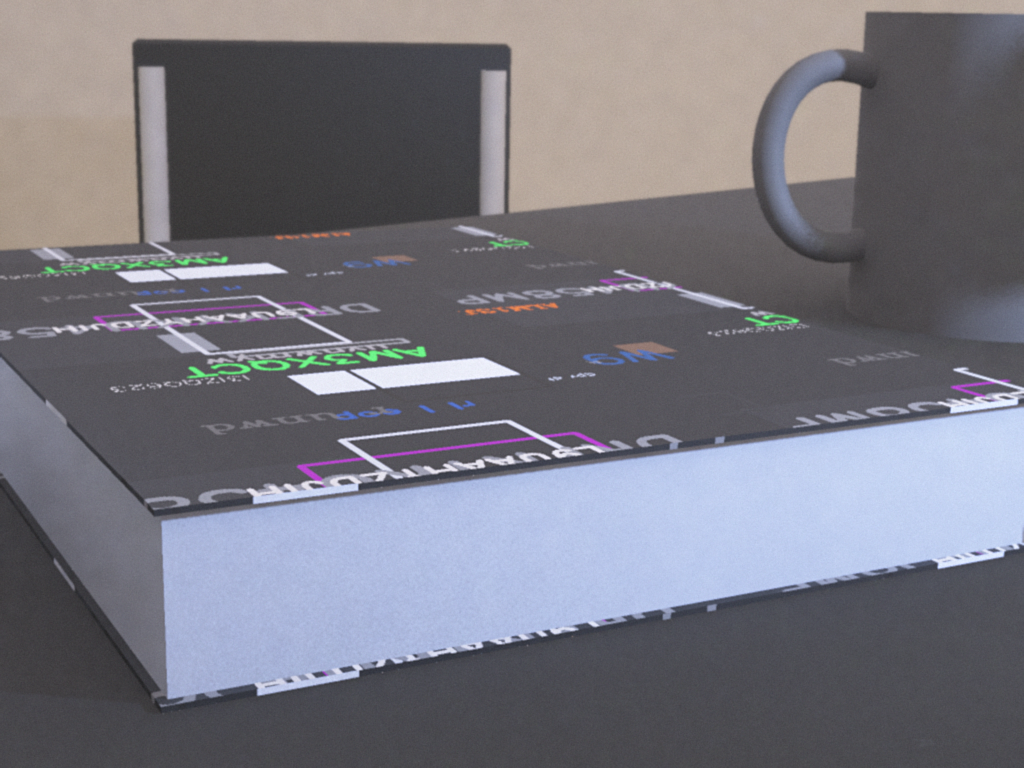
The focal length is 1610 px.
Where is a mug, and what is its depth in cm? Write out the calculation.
Pixel: (919, 172)
Endpoints: (888, 12), (888, 326)
Size in the image = 326 - 12 = 314 px
Actual size ≈ 9.5 cm
Distance = focal length · actual size / size in the image = 1610 · 9.5 / 314 = 48.7 cm
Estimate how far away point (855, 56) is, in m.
0.49
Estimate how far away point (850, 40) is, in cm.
323.2
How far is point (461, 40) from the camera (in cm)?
312.4
